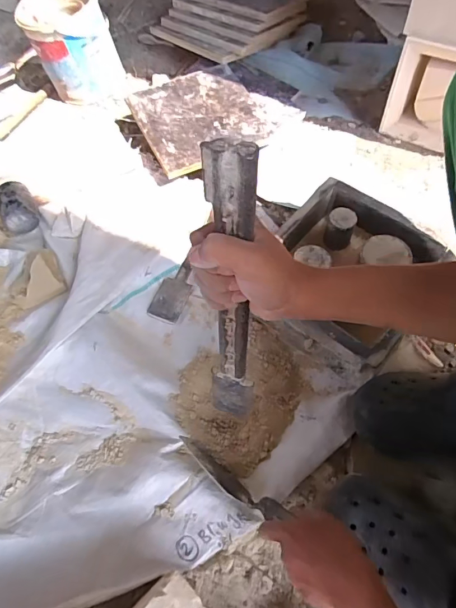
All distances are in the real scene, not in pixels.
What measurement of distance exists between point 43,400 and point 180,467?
0.837ft

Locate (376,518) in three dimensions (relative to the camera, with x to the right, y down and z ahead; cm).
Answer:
(16.9, 24.3, 47.7)

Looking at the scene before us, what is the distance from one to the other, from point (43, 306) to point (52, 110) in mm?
516

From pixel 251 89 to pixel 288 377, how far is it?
627mm

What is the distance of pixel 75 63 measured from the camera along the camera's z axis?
877 millimetres

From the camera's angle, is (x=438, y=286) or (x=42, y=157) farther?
(x=42, y=157)

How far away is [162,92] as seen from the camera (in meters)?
0.857

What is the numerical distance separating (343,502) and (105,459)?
34.6 cm

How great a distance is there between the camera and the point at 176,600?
1.571 ft

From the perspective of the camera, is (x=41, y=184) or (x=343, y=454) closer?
(x=343, y=454)

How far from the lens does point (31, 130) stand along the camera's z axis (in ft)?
3.003

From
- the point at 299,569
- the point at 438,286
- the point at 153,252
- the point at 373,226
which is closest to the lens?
the point at 438,286

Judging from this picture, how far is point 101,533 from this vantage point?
0.578 meters

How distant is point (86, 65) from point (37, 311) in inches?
22.15

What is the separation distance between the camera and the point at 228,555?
1.813 feet

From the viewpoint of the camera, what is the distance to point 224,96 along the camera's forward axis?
859 mm

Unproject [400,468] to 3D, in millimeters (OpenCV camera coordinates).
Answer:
(241, 230, 585)

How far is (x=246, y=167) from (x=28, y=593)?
2.092 feet

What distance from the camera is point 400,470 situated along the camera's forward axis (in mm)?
585

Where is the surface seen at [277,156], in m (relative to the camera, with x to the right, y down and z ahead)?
(0.103, -0.306, 0.846)

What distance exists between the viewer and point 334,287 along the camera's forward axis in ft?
1.085

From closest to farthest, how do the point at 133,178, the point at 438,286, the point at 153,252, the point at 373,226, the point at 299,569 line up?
the point at 438,286 → the point at 299,569 → the point at 373,226 → the point at 153,252 → the point at 133,178

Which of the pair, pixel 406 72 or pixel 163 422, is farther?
pixel 406 72
